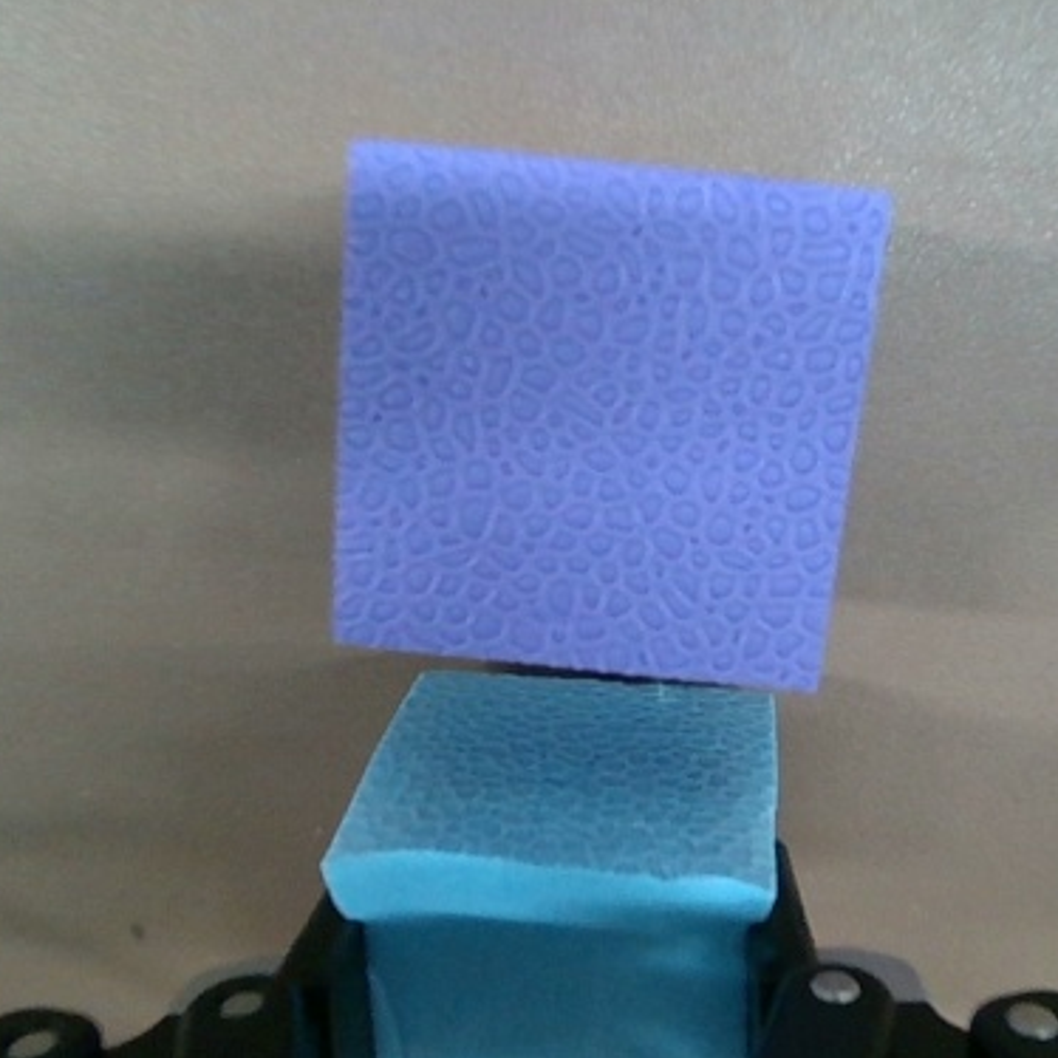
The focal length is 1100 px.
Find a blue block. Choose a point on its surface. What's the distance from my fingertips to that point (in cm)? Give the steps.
Where the fingertips would meet: at (571, 929), depth: about 16.4 cm
Blue block: at (555, 934), depth: about 13.3 cm
Forward = object depth - fingertip depth = 13.3 - 16.4 = -3.1 cm
Right of the fingertips: about 0.0 cm
Down from the fingertips: about -1.0 cm
Distance = sqrt(forward^2 + right^2 + down^2) = sqrt((-3.1)^2 + 0.0^2 + (-1.0)^2) = 3.3 cm
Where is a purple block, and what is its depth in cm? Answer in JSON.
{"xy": [603, 442], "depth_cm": 12.0}
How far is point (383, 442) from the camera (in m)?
0.121
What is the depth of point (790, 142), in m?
0.168
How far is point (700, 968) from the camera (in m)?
0.134
